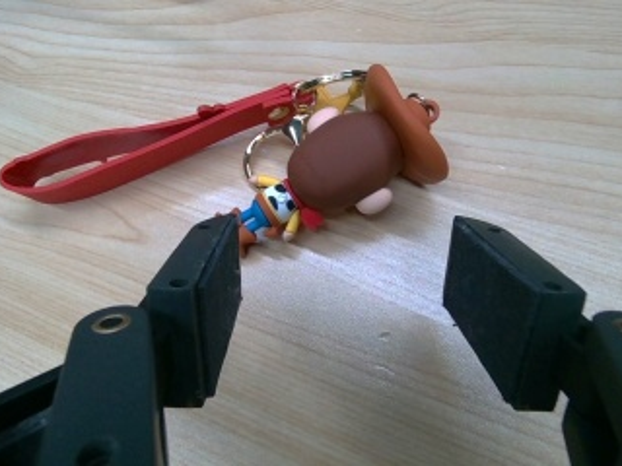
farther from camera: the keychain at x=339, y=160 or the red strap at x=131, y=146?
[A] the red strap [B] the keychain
A
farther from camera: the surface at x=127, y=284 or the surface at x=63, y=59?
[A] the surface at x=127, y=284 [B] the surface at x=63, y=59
B
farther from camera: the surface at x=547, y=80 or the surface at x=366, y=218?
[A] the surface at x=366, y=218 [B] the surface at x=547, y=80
B
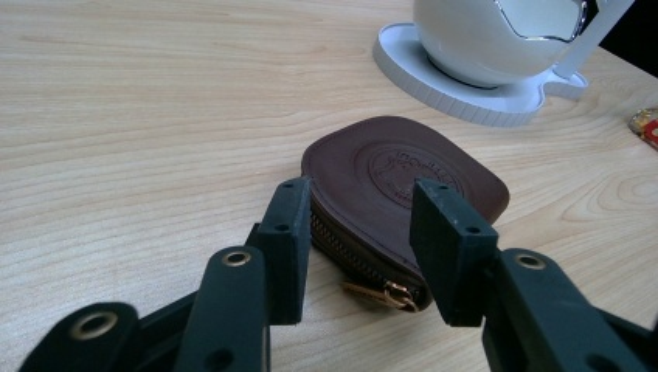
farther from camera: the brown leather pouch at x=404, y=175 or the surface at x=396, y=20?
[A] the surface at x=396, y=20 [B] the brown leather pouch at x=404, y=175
A
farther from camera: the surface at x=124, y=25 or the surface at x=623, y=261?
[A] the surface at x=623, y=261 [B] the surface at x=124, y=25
B
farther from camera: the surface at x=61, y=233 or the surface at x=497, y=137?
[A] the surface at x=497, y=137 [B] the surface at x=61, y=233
A
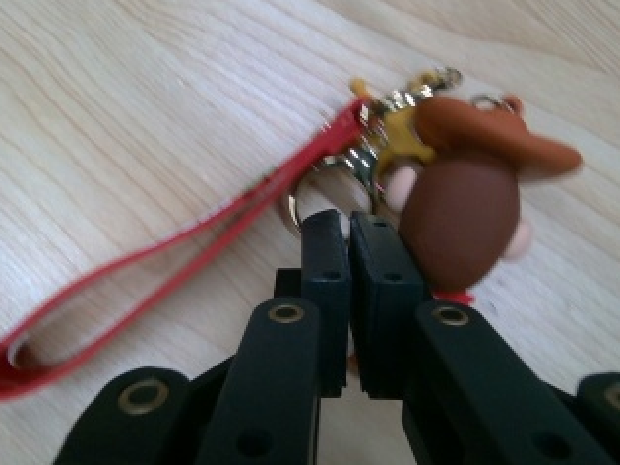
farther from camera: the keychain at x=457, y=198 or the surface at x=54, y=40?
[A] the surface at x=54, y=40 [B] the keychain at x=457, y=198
A
